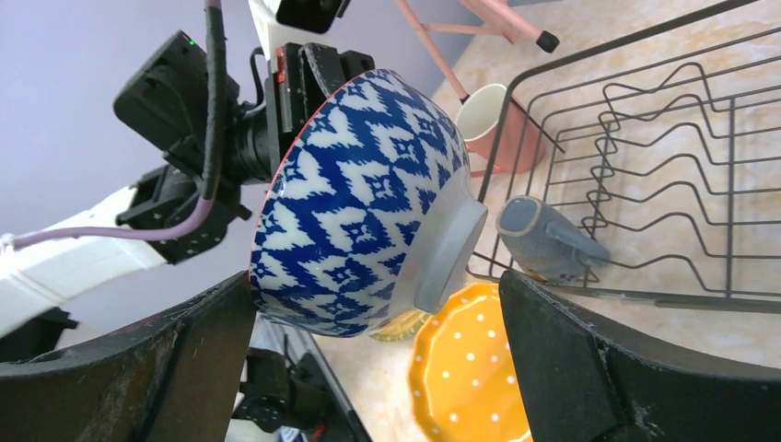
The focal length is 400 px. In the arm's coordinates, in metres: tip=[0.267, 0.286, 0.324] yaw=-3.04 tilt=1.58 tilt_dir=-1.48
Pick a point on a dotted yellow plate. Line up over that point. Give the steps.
Dotted yellow plate: at (467, 404)
Where the gripper would land: (623, 433)
Offset right in the image ≈ -0.141 m
Offset up in the image ≈ 0.052 m
Image right, in the arm's axes = (cos(yaw), sin(yaw)) = (cos(-3.04), sin(-3.04)) = (-0.995, -0.101)
Image up, in the arm's axes = (-sin(yaw), cos(yaw)) = (0.101, -0.995)
Move = offset right × image right + offset up × image up = -0.141 × (-0.995, -0.101) + 0.052 × (0.101, -0.995) = (0.146, -0.037) m
Target = tip + move = (0.267, 0.286) + (0.146, -0.037) = (0.413, 0.249) m
Distance to move = √(0.146² + (-0.037)²) = 0.151 m
Lined up to begin with (within 0.02 m)? 0.151 ≥ 0.02, so no
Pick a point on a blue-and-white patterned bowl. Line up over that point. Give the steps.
Blue-and-white patterned bowl: at (372, 215)
Where the gripper would land: (623, 433)
Offset right in the image ≈ 0.024 m (as if seen from straight overhead; perspective puts the point's pixel left of the landing spot)
Offset up in the image ≈ -0.003 m
Image right, in the arm's axes = (cos(yaw), sin(yaw)) = (cos(-3.04), sin(-3.04)) = (-0.995, -0.101)
Image up, in the arm's axes = (-sin(yaw), cos(yaw)) = (0.101, -0.995)
Move = offset right × image right + offset up × image up = 0.024 × (-0.995, -0.101) + (-0.003) × (0.101, -0.995) = (-0.024, 0.001) m
Target = tip + move = (0.267, 0.286) + (-0.024, 0.001) = (0.243, 0.287) m
Distance to move = √((-0.024)² + 0.001²) = 0.024 m
Lined up to begin with (within 0.02 m)? 0.024 ≥ 0.02, so no
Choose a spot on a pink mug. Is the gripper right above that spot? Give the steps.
Pink mug: at (481, 110)
Where the gripper would land: (623, 433)
Offset right in the image ≈ -0.012 m
Offset up in the image ≈ 0.371 m
Image right, in the arm's axes = (cos(yaw), sin(yaw)) = (cos(-3.04), sin(-3.04)) = (-0.995, -0.101)
Image up, in the arm's axes = (-sin(yaw), cos(yaw)) = (0.101, -0.995)
Move = offset right × image right + offset up × image up = -0.012 × (-0.995, -0.101) + 0.371 × (0.101, -0.995) = (0.049, -0.368) m
Target = tip + move = (0.267, 0.286) + (0.049, -0.368) = (0.316, -0.082) m
Distance to move = √(0.049² + (-0.368)²) = 0.371 m
Lined up (within 0.02 m)? 0.371 ≥ 0.02, so no
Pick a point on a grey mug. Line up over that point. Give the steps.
Grey mug: at (552, 249)
Where the gripper would land: (623, 433)
Offset right in the image ≈ 0.012 m (as if seen from straight overhead; perspective puts the point's pixel left of the landing spot)
Offset up in the image ≈ 0.137 m
Image right, in the arm's axes = (cos(yaw), sin(yaw)) = (cos(-3.04), sin(-3.04)) = (-0.995, -0.101)
Image up, in the arm's axes = (-sin(yaw), cos(yaw)) = (0.101, -0.995)
Move = offset right × image right + offset up × image up = 0.012 × (-0.995, -0.101) + 0.137 × (0.101, -0.995) = (0.002, -0.138) m
Target = tip + move = (0.267, 0.286) + (0.002, -0.138) = (0.269, 0.148) m
Distance to move = √(0.002² + (-0.138)²) = 0.138 m
Lined up to begin with (within 0.02 m)? 0.138 ≥ 0.02, so no
